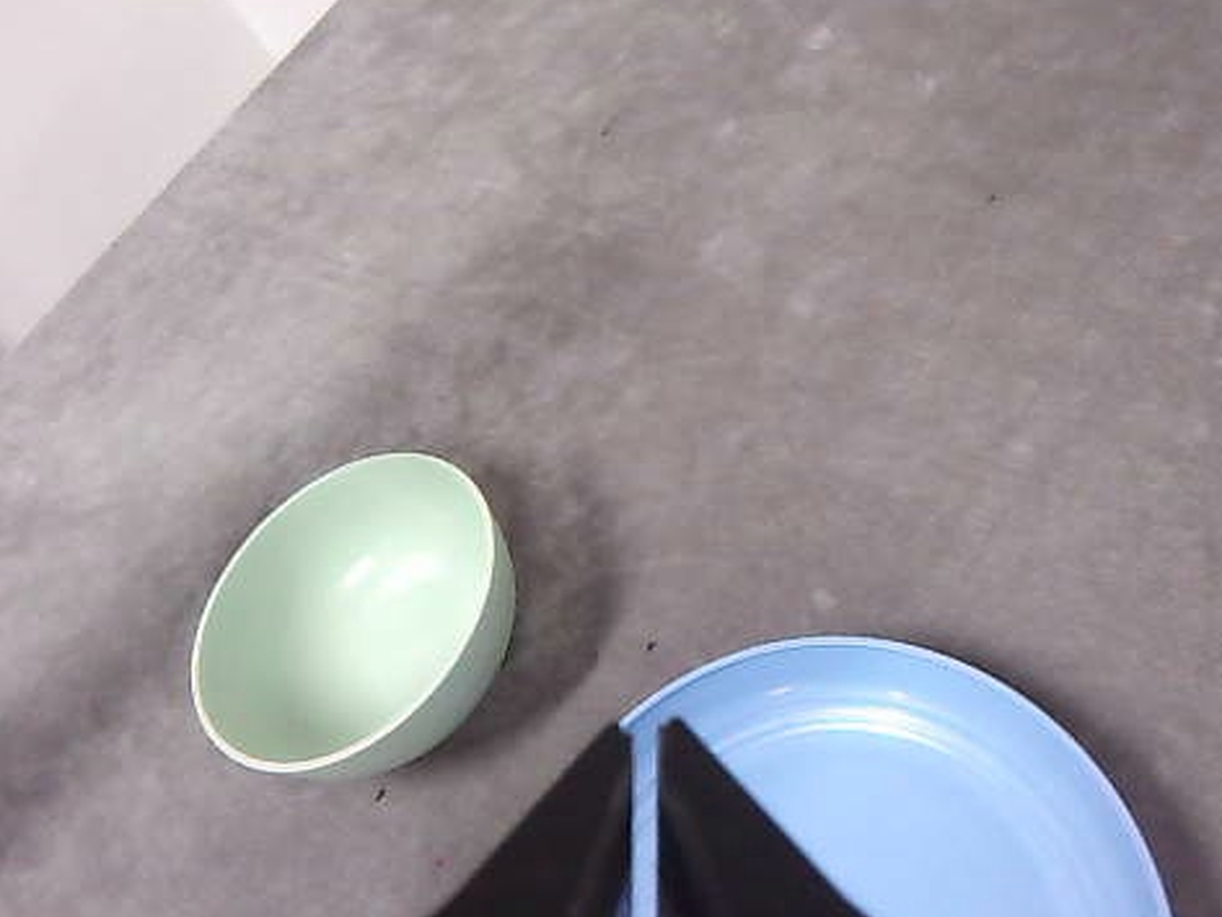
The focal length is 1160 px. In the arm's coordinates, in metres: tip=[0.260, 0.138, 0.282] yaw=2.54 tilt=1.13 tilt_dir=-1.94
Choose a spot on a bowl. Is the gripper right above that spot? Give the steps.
Bowl: pixel (350, 615)
Going straight down, the gripper lands: below the picture
Error right in the picture ≈ -0.248 m
Error up in the picture ≈ 0.227 m
Picture right, in the arm's axes = (cos(yaw), sin(yaw)) = (cos(2.54), sin(2.54)) = (-0.824, 0.566)
Picture up, in the arm's axes = (-sin(yaw), cos(yaw)) = (-0.566, -0.824)
Move = error right * picture right + error up * picture up = -0.248 * (-0.824, 0.566) + 0.227 * (-0.566, -0.824) = (0.076, -0.327) m
Target = tip + move = (0.260, 0.138) + (0.076, -0.327) = (0.336, -0.189) m
Distance to move = sqrt(0.076^2 + (-0.327)^2) = 0.336 m
Lined up (within 0.02 m)? 0.336 >= 0.02, so no
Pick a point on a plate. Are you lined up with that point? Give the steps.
Plate: pixel (930, 874)
Going straight down, the gripper lands: below the picture
Error right in the picture ≈ -0.021 m
Error up in the picture ≈ 0.083 m
Picture right, in the arm's axes = (cos(yaw), sin(yaw)) = (cos(2.54), sin(2.54)) = (-0.824, 0.566)
Picture up, in the arm's axes = (-sin(yaw), cos(yaw)) = (-0.566, -0.824)
Move = error right * picture right + error up * picture up = -0.021 * (-0.824, 0.566) + 0.083 * (-0.566, -0.824) = (-0.030, -0.080) m
Target = tip + move = (0.260, 0.138) + (-0.030, -0.080) = (0.230, 0.058) m
Distance to move = sqrt((-0.030)^2 + (-0.080)^2) = 0.085 m
Lined up (within 0.02 m)? 0.085 >= 0.02, so no
